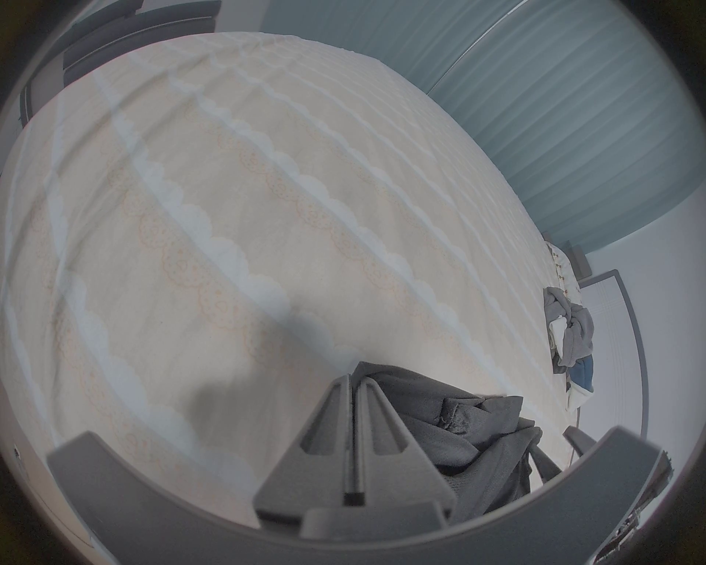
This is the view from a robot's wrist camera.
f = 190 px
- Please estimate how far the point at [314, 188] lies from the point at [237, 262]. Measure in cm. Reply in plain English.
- The direct distance between the point at [314, 188] and the point at [237, 262] works out to 7.5 cm.
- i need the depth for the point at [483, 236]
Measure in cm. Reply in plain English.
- The point at [483, 236] lies at roughly 24.3 cm from the camera.
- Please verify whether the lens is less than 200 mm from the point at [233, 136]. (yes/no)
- yes
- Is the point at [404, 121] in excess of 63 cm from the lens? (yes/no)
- no
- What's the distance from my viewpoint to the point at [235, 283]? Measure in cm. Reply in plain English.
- The point at [235, 283] has a depth from the camera of 8.4 cm.
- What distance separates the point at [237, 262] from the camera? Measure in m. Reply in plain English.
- The camera sees the point at [237, 262] at a depth of 0.087 m.
